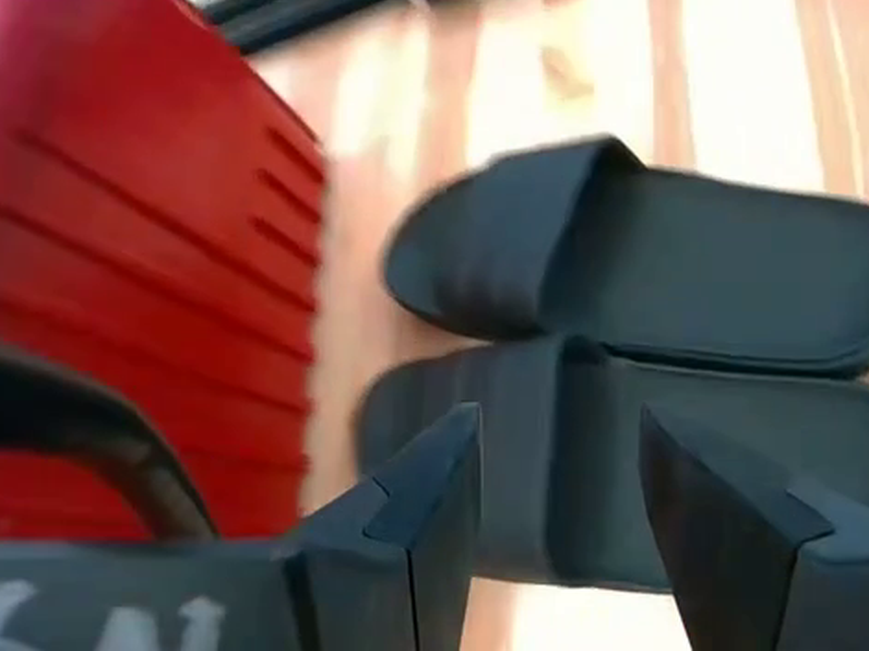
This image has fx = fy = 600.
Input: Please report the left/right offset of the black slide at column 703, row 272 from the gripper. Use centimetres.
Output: 6.9 cm to the right
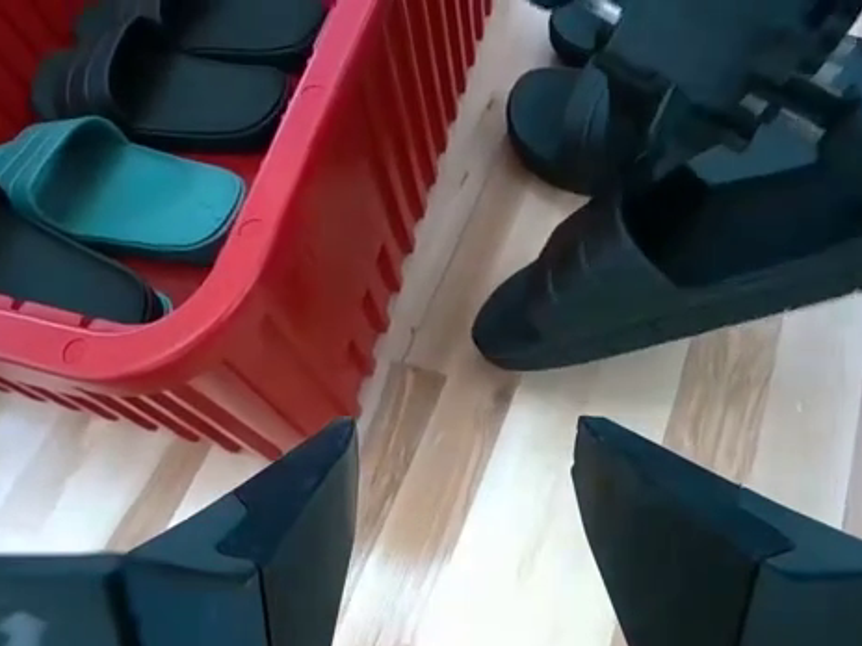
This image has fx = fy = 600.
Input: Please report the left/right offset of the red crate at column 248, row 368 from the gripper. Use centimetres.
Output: 8.1 cm to the left
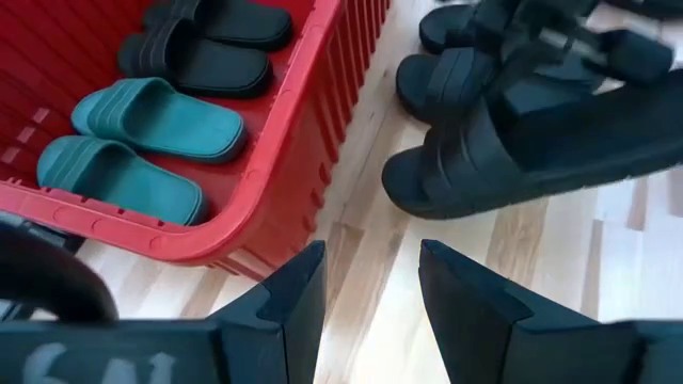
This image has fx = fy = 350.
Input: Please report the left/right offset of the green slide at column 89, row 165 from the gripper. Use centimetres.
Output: 31.8 cm to the left
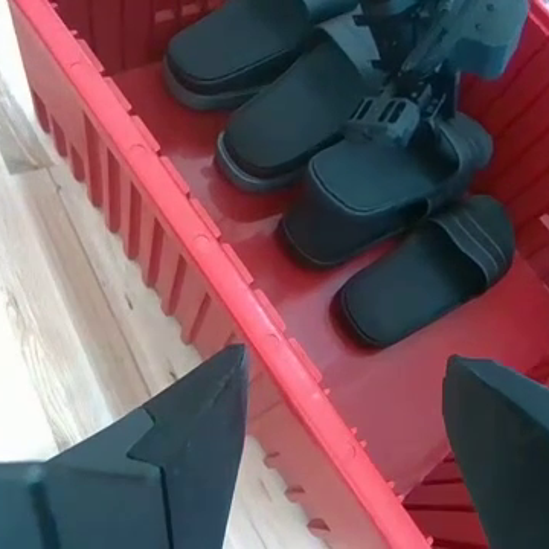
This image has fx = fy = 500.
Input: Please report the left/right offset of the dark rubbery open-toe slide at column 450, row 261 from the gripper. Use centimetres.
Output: 14.9 cm to the right
